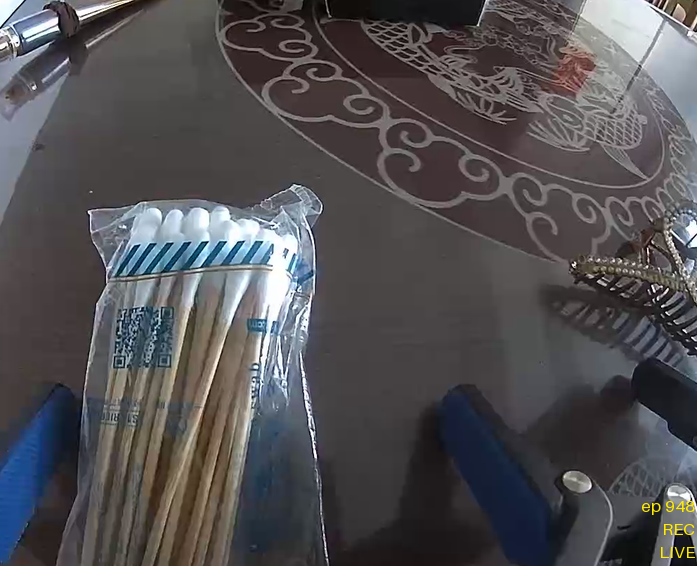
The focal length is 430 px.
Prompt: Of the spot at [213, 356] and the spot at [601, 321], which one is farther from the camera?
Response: It would be the spot at [601, 321].

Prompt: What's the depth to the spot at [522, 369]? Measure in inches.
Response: 5.3 inches from the camera.

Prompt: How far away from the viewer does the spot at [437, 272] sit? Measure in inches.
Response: 5.7 inches, roughly.

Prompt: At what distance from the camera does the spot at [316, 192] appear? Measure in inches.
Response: Around 5.9 inches.

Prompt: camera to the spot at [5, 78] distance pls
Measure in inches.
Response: Depth: 6.2 inches.

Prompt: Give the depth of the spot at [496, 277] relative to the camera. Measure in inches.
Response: About 5.8 inches.

